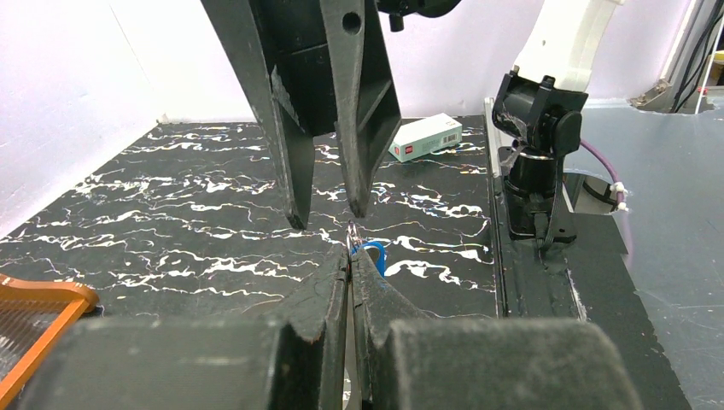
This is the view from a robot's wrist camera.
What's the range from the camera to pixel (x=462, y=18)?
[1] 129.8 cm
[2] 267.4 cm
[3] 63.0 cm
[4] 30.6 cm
3
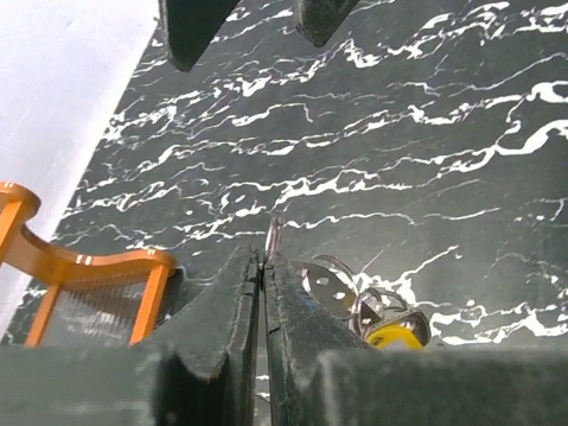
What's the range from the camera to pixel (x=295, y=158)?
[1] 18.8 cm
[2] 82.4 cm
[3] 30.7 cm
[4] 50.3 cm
4
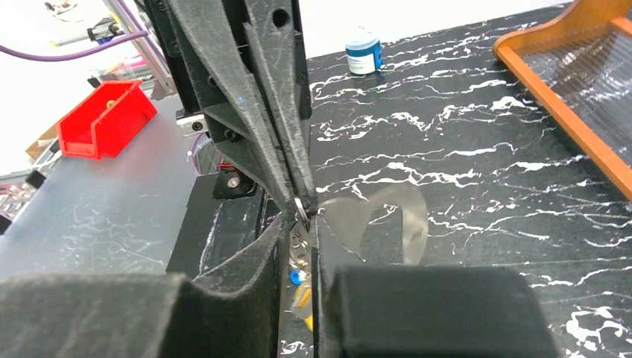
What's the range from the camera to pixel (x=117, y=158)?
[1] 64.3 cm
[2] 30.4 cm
1
